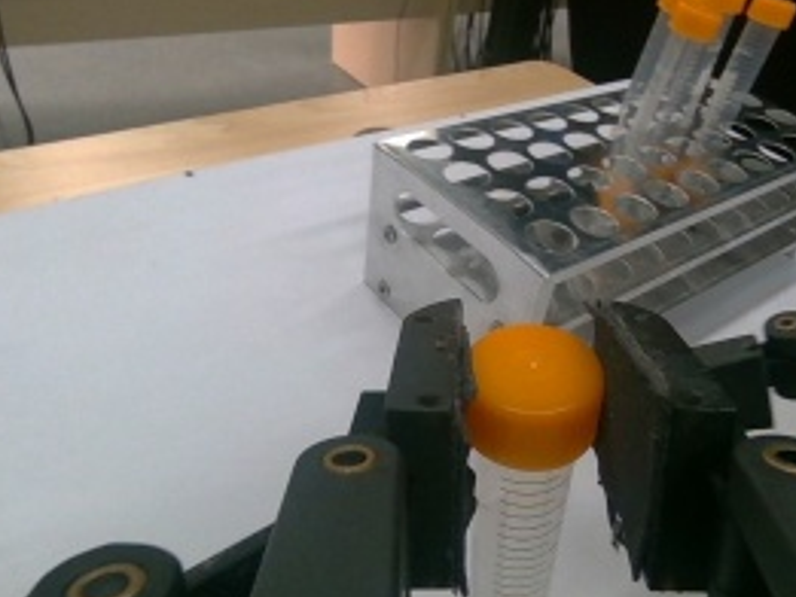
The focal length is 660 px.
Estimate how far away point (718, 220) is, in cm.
30.0
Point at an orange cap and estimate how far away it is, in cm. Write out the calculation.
Position in the image: (535, 394)
Edge pixels: (475, 391), (602, 404)
Size in pixels = √((602 − 475)² + (404 − 391)²) = 128 px
Actual size ≈ 1.7 cm
Depth = focal length × actual size ÷ size in pixels = 660 × 1.7 ÷ 128 = 8.8 cm
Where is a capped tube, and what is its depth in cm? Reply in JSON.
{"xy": [523, 485], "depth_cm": 9.1}
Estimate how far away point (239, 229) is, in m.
0.335
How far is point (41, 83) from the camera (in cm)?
183.6
